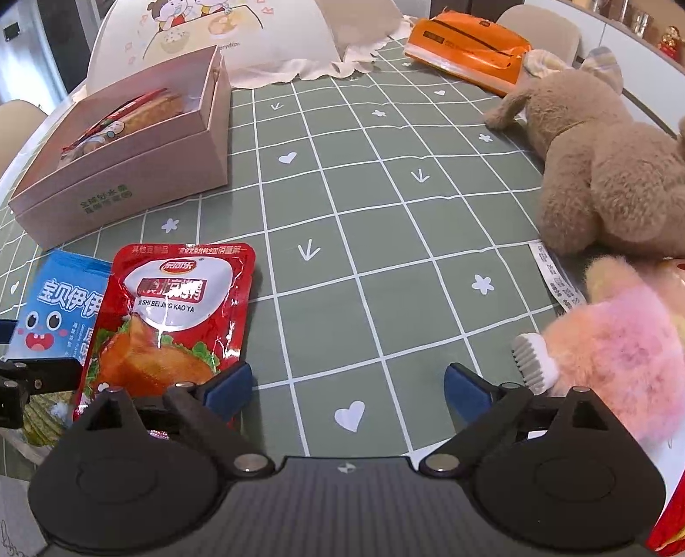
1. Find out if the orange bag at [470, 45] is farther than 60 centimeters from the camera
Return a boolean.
false
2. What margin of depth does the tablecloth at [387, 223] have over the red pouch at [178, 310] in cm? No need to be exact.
~5 centimeters
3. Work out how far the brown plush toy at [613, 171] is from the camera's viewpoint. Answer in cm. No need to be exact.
~13 centimeters
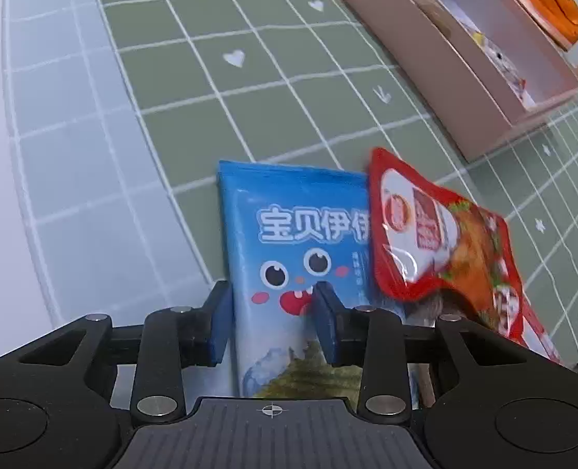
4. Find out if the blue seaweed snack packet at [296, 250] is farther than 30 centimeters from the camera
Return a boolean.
false
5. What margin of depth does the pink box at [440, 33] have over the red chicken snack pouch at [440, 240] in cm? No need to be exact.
~4 centimeters
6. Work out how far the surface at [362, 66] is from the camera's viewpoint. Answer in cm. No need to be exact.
~26 centimeters
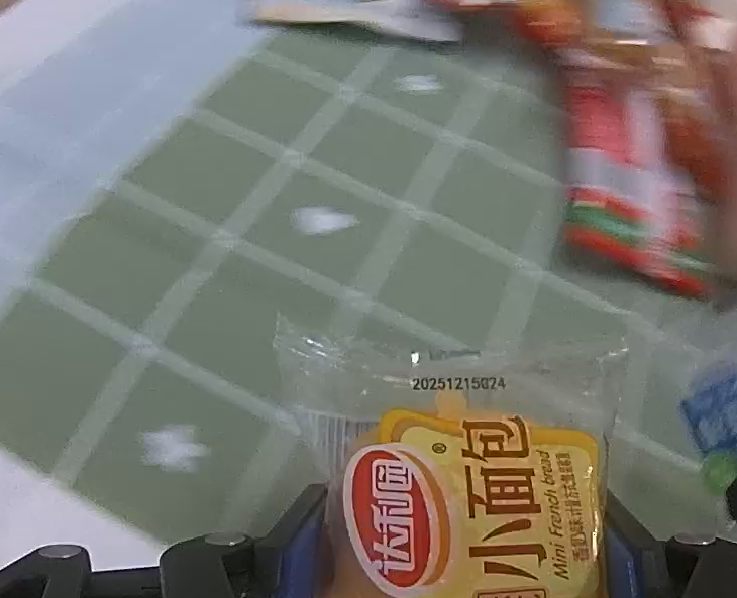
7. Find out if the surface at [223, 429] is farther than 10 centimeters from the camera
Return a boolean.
true
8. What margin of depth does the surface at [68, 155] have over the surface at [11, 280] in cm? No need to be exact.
~4 centimeters
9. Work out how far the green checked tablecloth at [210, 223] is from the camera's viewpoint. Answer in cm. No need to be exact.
~25 centimeters
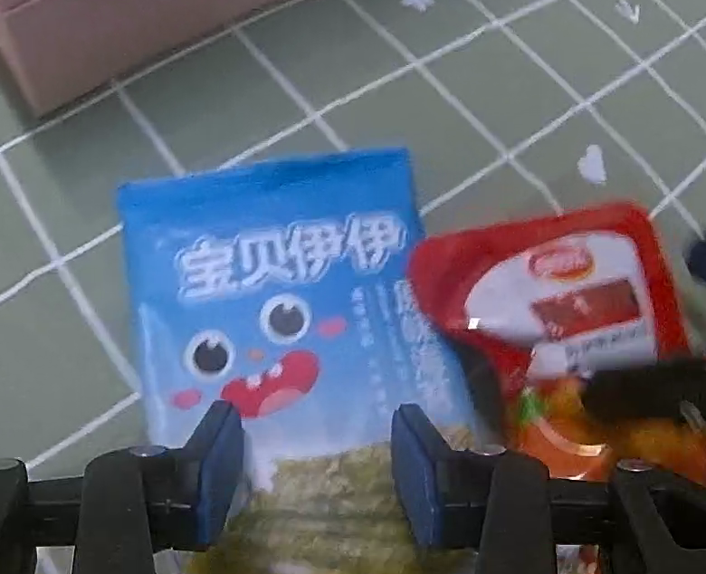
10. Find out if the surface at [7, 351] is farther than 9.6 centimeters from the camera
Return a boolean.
true
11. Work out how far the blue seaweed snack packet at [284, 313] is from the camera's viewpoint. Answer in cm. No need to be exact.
~18 centimeters
